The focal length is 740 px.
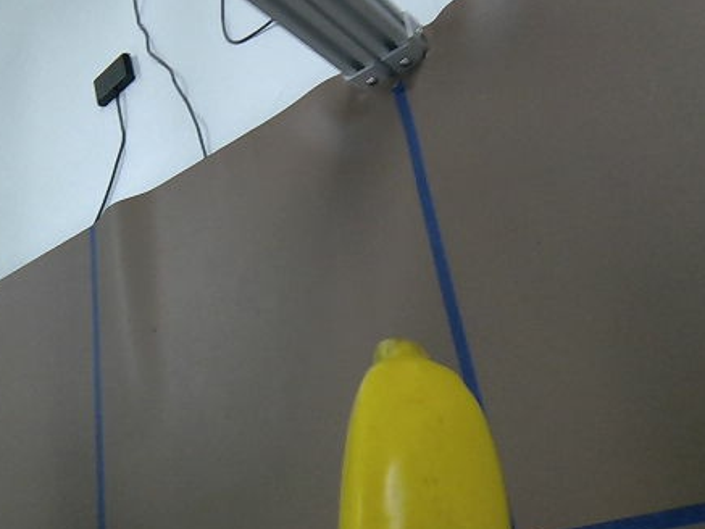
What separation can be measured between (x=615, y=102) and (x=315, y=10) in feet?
0.72

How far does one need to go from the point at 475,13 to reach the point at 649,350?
29.1cm

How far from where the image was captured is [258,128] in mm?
691

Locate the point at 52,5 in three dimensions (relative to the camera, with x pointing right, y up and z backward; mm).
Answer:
(-493, 426, -1237)

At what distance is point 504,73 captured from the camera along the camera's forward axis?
0.55m

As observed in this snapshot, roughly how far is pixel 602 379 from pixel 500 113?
205mm

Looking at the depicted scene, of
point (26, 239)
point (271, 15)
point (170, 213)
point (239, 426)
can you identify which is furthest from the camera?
point (26, 239)

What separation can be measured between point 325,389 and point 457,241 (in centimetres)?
15.4

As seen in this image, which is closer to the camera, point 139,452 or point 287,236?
point 287,236

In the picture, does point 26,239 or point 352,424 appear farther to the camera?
point 26,239

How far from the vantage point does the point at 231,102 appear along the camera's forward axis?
0.90 m

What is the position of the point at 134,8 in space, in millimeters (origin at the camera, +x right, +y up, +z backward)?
(-313, 368, -1082)

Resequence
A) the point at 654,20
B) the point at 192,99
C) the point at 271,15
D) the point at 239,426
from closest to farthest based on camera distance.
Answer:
the point at 654,20
the point at 271,15
the point at 239,426
the point at 192,99

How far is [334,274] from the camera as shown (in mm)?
596

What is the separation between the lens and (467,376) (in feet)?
1.65

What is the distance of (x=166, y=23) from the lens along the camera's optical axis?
40.37 inches

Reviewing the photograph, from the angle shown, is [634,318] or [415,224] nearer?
[634,318]

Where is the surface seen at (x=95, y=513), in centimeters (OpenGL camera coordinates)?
(-24.1, -23.5, -69.9)

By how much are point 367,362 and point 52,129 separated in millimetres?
798

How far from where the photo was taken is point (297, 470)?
57.0 centimetres

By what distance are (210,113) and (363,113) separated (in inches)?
14.09

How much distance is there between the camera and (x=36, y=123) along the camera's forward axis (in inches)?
46.31

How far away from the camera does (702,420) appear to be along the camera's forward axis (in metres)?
0.41
